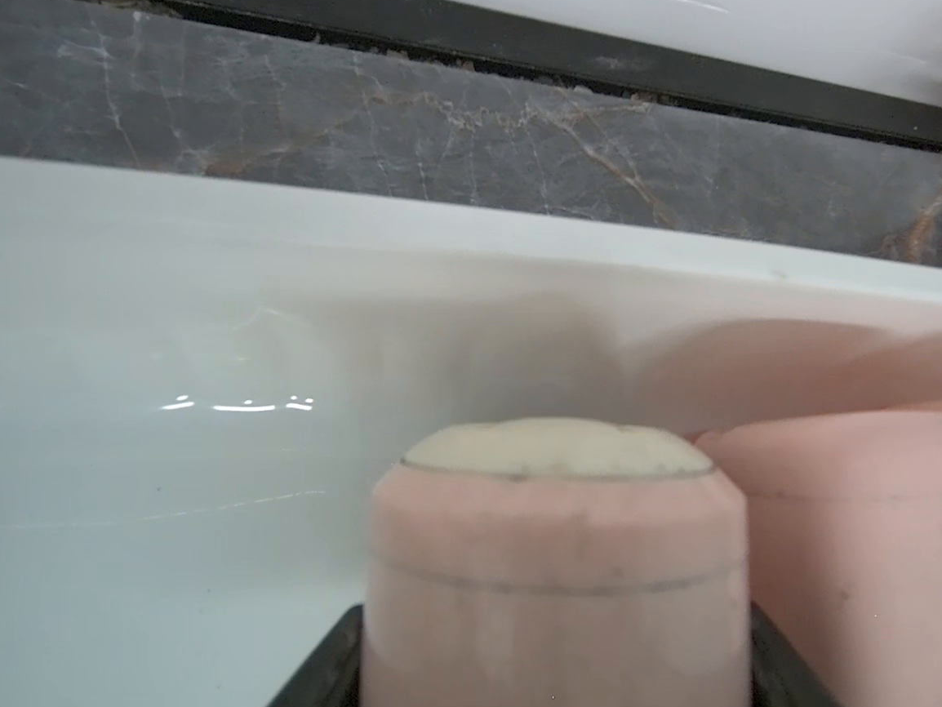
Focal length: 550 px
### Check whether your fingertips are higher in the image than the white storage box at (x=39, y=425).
No.

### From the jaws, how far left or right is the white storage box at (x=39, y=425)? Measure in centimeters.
Looks like 11.3 centimeters left.

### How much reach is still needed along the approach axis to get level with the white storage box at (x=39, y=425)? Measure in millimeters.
34 millimeters forward.

